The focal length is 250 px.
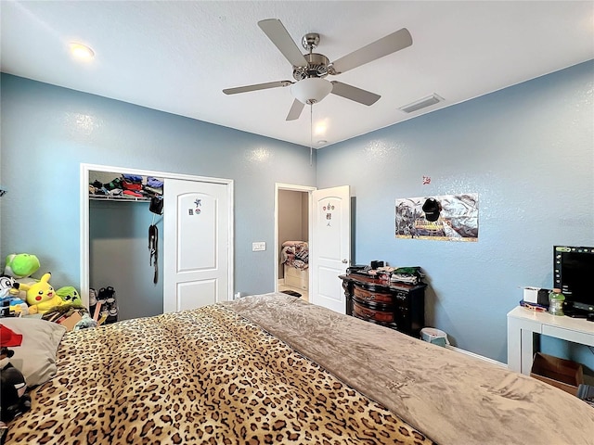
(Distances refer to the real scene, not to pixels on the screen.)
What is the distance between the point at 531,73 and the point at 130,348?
3.67 metres

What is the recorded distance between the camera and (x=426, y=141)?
10.1 feet

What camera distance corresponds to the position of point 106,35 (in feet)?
5.90

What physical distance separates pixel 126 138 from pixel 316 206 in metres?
2.74

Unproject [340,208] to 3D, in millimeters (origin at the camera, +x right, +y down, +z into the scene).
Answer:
(652, -217, 3848)

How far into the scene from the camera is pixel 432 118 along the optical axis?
3.02m

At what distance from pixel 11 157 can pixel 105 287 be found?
1805 millimetres

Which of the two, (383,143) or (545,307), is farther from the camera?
(383,143)

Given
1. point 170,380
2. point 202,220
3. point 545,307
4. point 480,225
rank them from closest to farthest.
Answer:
point 170,380 < point 545,307 < point 480,225 < point 202,220

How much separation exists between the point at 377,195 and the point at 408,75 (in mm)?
1621

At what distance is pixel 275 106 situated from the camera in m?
2.86

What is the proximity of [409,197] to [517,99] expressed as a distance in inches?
53.1

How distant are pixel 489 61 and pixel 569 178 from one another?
1.21 m

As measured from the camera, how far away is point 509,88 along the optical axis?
2.46 meters

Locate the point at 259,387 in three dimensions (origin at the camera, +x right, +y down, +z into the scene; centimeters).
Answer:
(-15, 68, 104)

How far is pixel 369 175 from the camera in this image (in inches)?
145

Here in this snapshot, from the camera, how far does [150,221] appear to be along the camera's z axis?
373cm

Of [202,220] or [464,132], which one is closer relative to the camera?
[464,132]

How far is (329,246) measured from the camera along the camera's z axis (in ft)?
13.2

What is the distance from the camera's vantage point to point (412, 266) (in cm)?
320

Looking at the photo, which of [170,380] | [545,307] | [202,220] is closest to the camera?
[170,380]

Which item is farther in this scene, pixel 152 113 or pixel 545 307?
pixel 152 113

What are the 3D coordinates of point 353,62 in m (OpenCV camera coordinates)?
(0.35, -0.99, 1.58)
